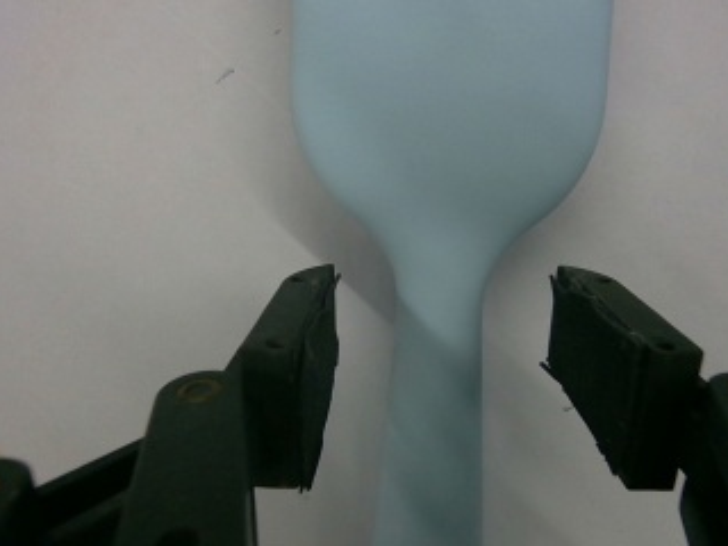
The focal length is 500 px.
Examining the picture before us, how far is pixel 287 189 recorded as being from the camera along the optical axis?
0.141 meters

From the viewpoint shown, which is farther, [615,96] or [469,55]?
[615,96]

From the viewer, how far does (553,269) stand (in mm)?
139

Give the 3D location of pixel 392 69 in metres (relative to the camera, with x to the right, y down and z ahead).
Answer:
(0.005, -0.036, 0.088)

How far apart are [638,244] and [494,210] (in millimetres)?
63

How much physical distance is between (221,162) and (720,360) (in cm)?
15.6

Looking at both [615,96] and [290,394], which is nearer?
[290,394]

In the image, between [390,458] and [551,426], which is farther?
[551,426]

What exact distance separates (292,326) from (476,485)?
2.31 inches

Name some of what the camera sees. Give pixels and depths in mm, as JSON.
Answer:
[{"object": "brush handle", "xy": [437, 399], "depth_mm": 90}]

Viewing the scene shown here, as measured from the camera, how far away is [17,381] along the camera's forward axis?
0.142m

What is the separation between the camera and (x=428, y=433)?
9.0cm

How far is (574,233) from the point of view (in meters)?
0.139

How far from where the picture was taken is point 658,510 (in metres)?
0.138

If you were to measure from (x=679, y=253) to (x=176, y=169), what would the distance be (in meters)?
0.147

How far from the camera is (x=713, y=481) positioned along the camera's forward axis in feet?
0.194

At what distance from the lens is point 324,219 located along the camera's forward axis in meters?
0.141

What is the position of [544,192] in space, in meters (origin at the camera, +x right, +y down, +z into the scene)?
(0.036, -0.016, 0.095)
